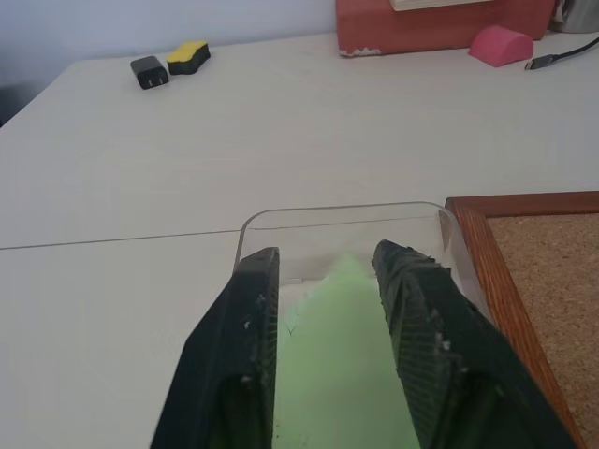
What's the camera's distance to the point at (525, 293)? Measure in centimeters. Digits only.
19.7
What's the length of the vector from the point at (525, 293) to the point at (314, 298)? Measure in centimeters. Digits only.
11.9
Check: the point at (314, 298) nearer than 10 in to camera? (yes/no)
yes
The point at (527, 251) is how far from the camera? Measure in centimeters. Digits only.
21.8
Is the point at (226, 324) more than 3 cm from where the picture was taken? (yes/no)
yes
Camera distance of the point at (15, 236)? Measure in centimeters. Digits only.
27.3
